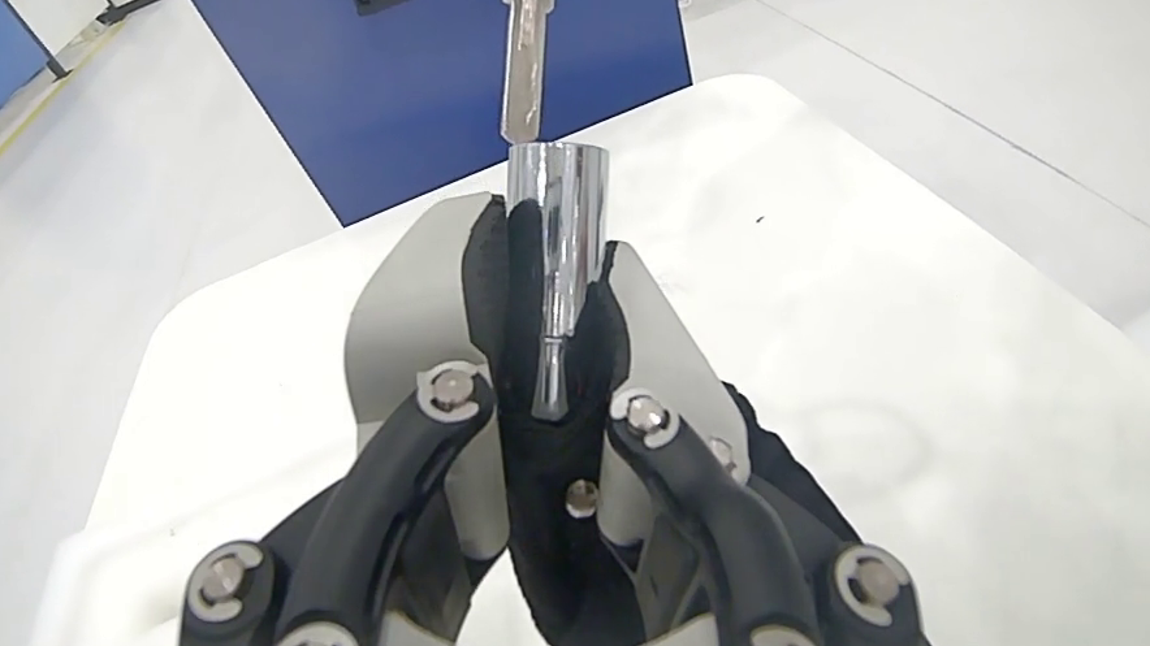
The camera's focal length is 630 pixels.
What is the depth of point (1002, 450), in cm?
27.1
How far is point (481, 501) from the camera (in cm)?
8.6
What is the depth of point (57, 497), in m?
1.303
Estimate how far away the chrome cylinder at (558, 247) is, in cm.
10.9
